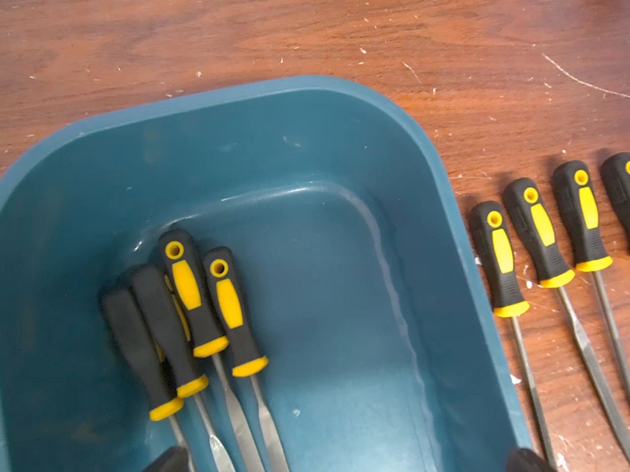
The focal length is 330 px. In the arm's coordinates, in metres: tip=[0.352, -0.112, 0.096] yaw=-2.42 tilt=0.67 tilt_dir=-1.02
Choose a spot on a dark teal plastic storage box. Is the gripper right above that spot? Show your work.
Dark teal plastic storage box: pixel (281, 155)
Going straight down, the gripper lands at: (324, 401)
Offset right in the image: about -0.025 m
Offset up in the image: about 0.115 m
Image right, in the arm's axes = (cos(yaw), sin(yaw)) = (cos(-2.42), sin(-2.42)) = (-0.751, -0.661)
Image up, in the arm's axes = (-sin(yaw), cos(yaw)) = (0.661, -0.751)
Move = offset right * image right + offset up * image up = -0.025 * (-0.751, -0.661) + 0.115 * (0.661, -0.751) = (0.095, -0.070) m
Target = tip + move = (0.352, -0.112) + (0.095, -0.070) = (0.447, -0.182) m
Distance to move = sqrt(0.095^2 + (-0.070)^2) = 0.118 m
Lined up (within 0.02 m)? 0.118 >= 0.02, so no
